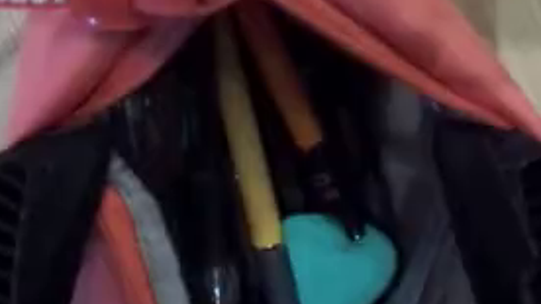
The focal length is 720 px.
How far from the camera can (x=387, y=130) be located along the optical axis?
9.28 inches

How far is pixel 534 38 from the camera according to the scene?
0.830 feet

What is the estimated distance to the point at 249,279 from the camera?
23.6cm

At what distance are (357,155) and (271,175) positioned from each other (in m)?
0.029

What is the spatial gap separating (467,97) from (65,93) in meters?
0.099

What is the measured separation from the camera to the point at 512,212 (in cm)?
14.2

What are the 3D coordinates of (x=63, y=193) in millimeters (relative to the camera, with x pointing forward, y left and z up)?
(154, 44, -9)

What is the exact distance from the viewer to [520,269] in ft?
0.421

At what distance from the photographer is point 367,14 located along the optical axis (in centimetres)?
17.8

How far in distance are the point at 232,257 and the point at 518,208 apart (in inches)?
4.48

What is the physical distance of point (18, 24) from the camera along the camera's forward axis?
24.3 centimetres

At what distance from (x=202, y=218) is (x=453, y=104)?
96mm

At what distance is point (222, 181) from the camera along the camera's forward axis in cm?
23.3

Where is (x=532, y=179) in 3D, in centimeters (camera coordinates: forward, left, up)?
(14.8, -5.3, -0.5)

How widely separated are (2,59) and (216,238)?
96 millimetres

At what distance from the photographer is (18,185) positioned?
14.9cm

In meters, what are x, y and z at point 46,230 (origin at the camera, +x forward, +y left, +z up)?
(0.141, 0.044, -0.015)

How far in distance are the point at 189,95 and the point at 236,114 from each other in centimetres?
1.8
